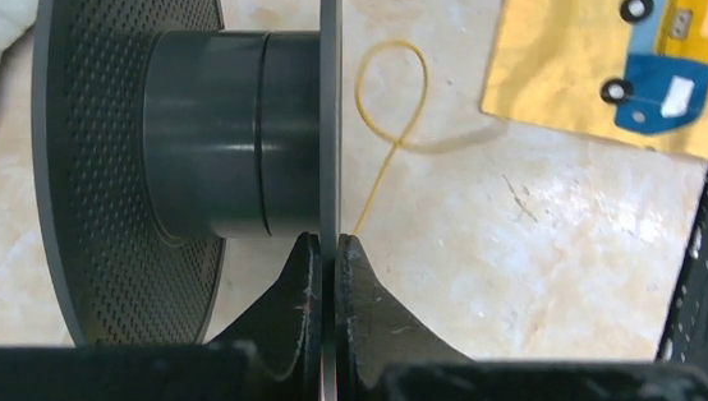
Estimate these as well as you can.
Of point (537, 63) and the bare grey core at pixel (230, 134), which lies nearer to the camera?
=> bare grey core at pixel (230, 134)
